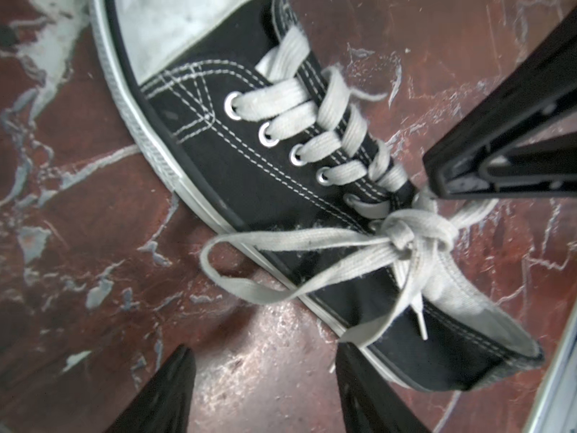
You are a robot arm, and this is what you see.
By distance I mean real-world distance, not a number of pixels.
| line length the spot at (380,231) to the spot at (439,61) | 177 mm |
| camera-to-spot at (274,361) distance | 133 mm |
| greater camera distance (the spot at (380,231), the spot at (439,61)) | the spot at (439,61) |
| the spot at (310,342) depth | 143 mm |
